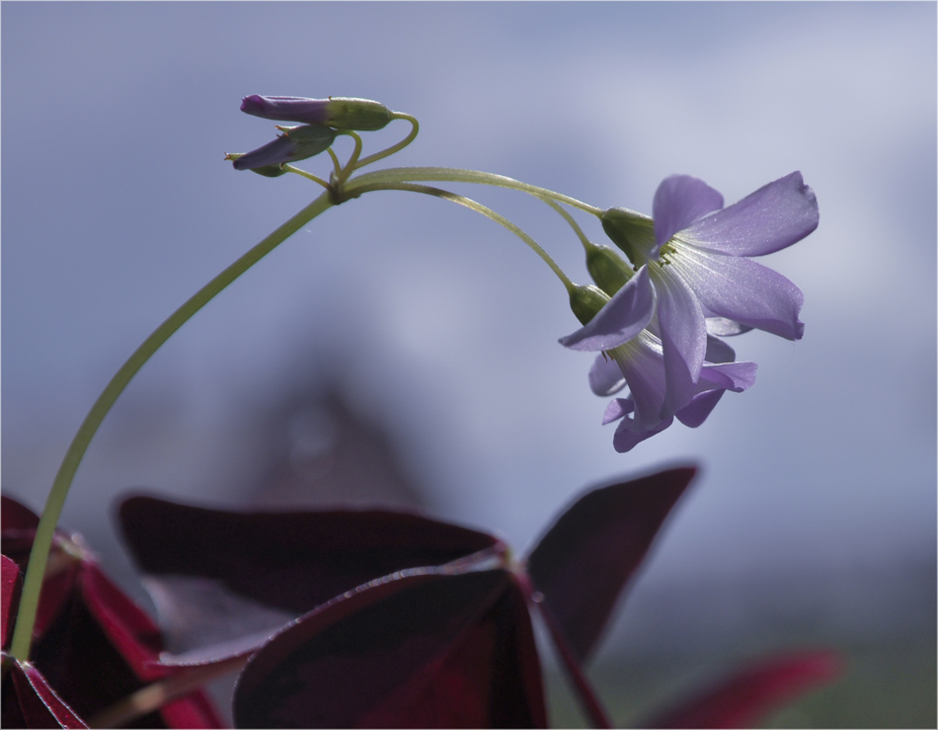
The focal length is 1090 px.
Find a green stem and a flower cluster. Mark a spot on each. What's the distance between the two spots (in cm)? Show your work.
Green stem: pixel (109, 401), depth ≈ 11.6 cm
Flower cluster: pixel (686, 298), depth ≈ 11.1 cm
Difference across the image ≈ 6.2 cm
Depth difference = 11.6 - 11.1 = 0.5 cm
Straight-line distance = √(difference across the image² + depth difference²) = √(6.2² + 0.5²) = 6.2 cm
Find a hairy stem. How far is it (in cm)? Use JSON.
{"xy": [466, 179], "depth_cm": 10.8}
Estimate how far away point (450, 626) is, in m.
0.147
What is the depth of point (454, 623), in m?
0.147
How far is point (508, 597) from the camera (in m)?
0.155
